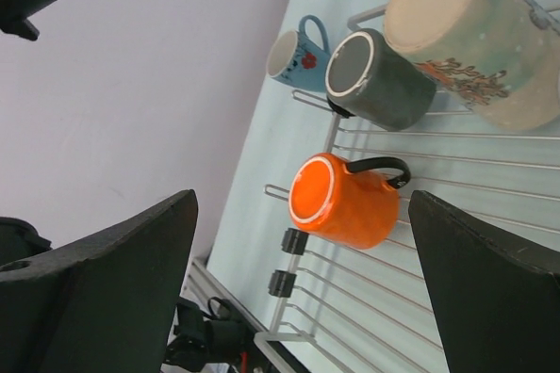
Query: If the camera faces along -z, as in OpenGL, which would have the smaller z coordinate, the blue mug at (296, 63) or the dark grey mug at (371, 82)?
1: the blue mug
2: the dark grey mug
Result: 1: the blue mug
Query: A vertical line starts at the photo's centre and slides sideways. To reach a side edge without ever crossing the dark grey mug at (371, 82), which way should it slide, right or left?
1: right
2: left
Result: 2: left
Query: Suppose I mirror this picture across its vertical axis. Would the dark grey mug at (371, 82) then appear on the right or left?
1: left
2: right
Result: 1: left
